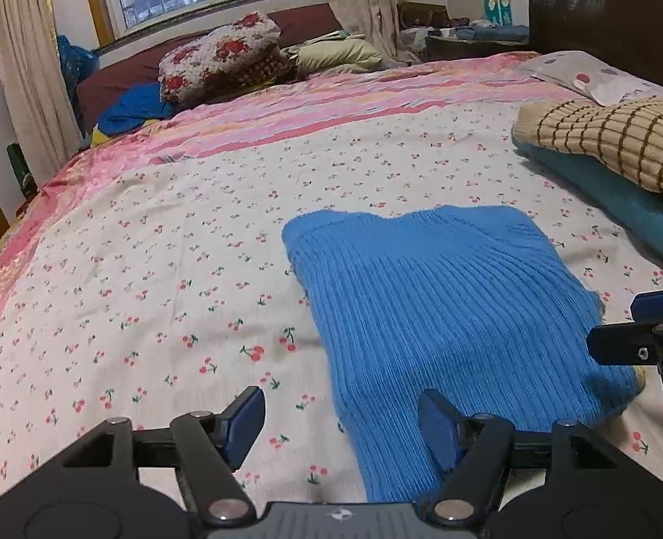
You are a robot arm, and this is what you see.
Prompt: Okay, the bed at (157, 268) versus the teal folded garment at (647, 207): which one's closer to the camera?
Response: The teal folded garment.

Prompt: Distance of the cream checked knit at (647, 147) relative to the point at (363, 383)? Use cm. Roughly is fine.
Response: 33 cm.

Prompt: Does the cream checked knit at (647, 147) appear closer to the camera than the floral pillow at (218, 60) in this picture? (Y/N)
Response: Y.

